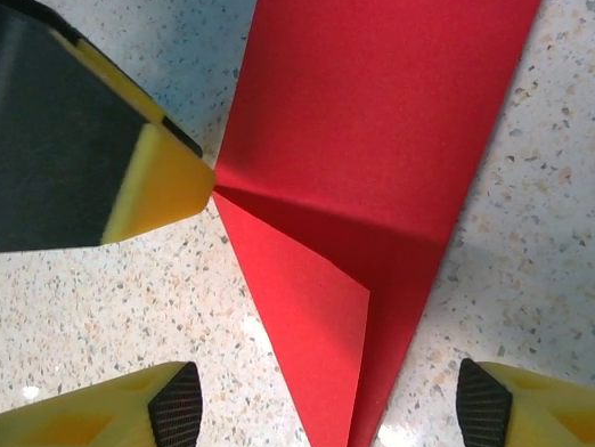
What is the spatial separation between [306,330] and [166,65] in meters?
0.150

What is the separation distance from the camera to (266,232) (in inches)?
6.74

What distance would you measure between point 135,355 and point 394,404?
0.431 feet

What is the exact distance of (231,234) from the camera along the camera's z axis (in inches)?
7.10

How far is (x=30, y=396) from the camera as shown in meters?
0.263

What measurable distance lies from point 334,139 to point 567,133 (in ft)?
0.252

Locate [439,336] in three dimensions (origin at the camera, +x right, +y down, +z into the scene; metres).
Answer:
(0.047, 0.037, 0.144)

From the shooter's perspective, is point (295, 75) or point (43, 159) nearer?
point (43, 159)

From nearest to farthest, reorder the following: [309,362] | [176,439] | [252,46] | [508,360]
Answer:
[176,439] < [508,360] < [309,362] < [252,46]

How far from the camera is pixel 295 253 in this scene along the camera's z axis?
0.540 ft

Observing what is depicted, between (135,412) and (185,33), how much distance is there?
0.196m

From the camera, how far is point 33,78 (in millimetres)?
104

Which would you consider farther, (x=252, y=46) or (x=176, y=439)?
(x=252, y=46)

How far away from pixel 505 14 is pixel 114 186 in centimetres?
13.0

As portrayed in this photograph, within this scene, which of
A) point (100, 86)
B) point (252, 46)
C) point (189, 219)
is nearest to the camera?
point (100, 86)

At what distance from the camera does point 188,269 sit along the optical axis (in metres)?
0.206

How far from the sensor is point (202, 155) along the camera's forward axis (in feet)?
0.642

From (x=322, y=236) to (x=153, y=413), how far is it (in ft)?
0.334

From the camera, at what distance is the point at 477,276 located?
140 mm

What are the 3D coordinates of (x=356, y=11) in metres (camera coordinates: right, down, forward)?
(0.022, -0.079, 0.164)

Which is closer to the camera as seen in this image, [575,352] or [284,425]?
[575,352]

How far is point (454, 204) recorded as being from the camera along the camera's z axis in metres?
0.144

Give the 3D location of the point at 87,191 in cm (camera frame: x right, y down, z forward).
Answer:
(-5.3, -0.8, 11.6)
